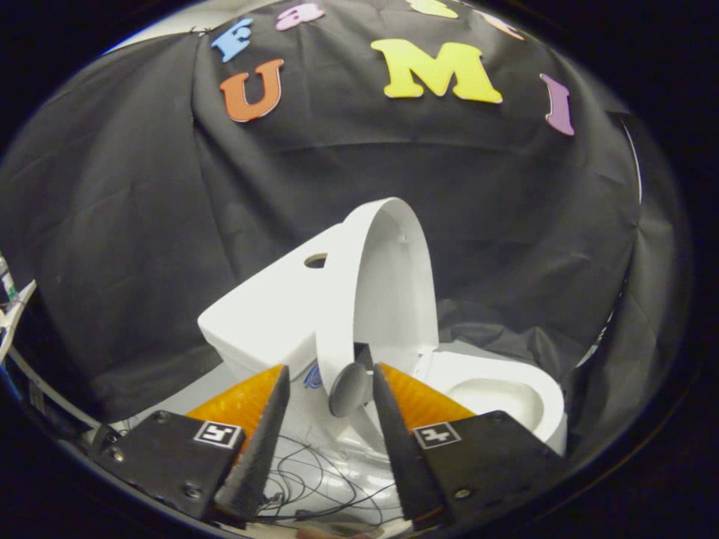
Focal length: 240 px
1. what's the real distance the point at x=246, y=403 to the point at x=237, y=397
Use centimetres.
0.9
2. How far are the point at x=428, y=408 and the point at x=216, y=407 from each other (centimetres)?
9.8
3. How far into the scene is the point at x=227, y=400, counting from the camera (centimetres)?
8.9
